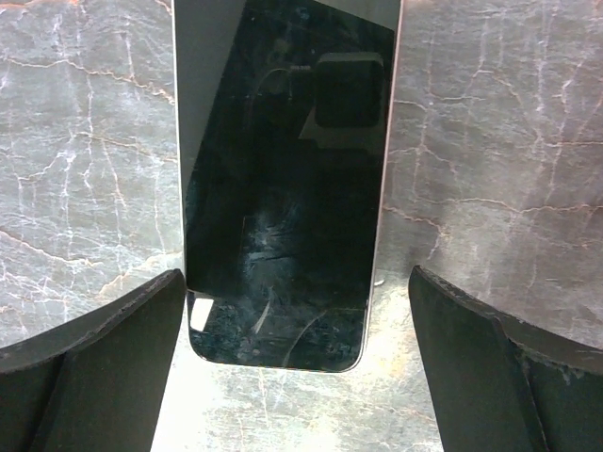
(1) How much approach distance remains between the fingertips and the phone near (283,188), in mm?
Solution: Something like 21 millimeters.
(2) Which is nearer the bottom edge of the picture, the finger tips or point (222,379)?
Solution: Point (222,379) is closer to the bottom edge than the finger tips.
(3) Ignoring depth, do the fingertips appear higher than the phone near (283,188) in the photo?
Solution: No.
